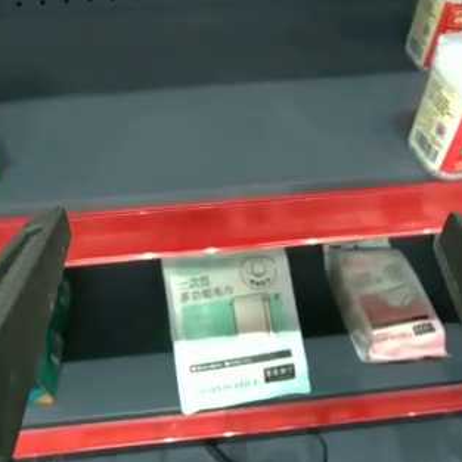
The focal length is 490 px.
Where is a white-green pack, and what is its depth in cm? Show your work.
Location: (241, 363)
Opposite edges: (171, 338), (297, 321)
Span in pixels = √((297 − 171)² + (338 − 321)²) = 127 px
Real span ≈ 17.2 cm
Distance from the camera = focal length × real span / span in pixels = 490 × 17.2 / 127 = 66.4 cm
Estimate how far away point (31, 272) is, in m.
0.103
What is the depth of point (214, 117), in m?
0.403
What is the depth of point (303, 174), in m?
0.354
